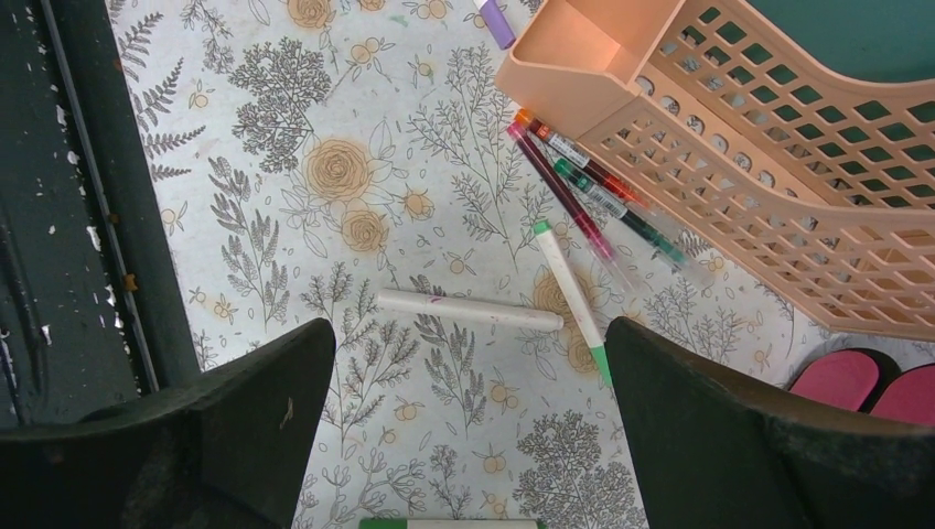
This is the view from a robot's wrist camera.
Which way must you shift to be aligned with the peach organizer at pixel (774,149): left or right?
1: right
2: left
1
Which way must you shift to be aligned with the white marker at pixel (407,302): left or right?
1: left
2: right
1
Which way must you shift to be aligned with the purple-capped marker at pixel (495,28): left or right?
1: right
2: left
1
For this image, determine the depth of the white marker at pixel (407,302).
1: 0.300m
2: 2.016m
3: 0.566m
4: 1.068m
1
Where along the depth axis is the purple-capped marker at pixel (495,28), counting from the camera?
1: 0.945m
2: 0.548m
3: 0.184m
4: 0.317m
4
